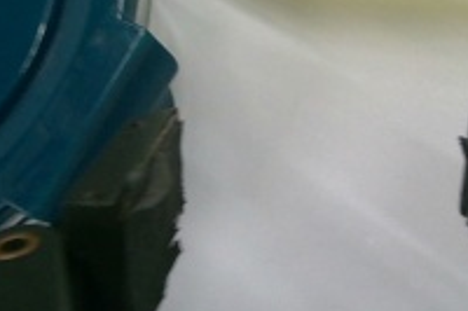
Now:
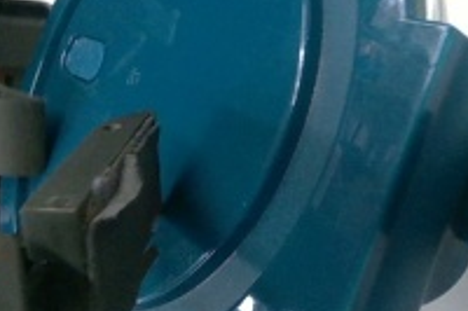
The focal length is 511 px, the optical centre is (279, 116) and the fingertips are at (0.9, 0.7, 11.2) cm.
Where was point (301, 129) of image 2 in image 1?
[28, 87]
